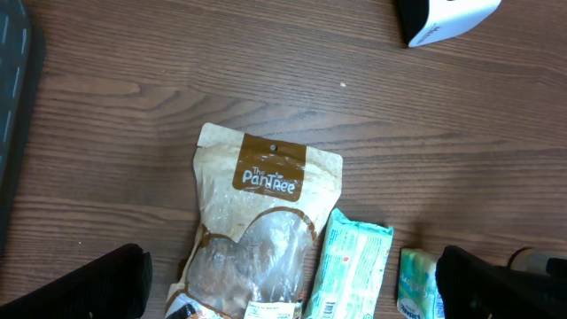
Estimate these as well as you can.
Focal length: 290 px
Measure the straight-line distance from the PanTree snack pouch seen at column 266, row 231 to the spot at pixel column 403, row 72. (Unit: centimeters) 24.5 cm.
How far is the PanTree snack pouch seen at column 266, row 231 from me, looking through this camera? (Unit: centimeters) 28.3 cm.
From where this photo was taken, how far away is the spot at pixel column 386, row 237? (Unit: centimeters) 31.0 cm.
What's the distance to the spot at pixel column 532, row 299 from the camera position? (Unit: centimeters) 6.1 cm.
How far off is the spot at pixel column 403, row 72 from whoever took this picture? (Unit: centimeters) 34.3 cm.
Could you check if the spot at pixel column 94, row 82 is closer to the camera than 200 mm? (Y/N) N.
